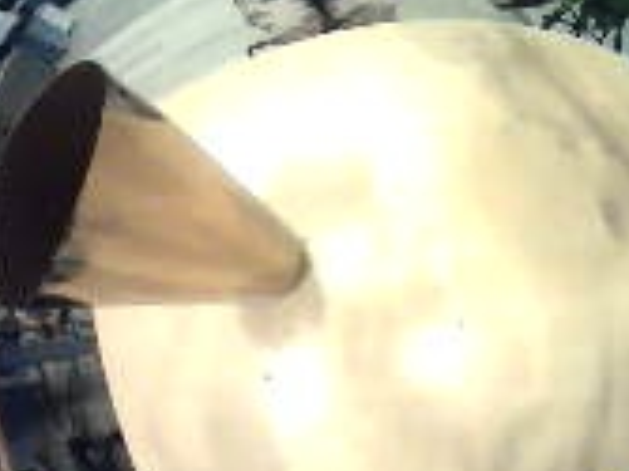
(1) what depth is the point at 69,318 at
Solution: about 126.3 centimeters
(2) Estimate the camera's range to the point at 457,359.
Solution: about 28.1 centimeters
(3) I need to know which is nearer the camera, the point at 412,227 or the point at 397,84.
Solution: the point at 412,227
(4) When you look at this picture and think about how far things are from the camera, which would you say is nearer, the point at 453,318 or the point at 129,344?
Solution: the point at 453,318
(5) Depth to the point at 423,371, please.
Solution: about 28.5 centimeters
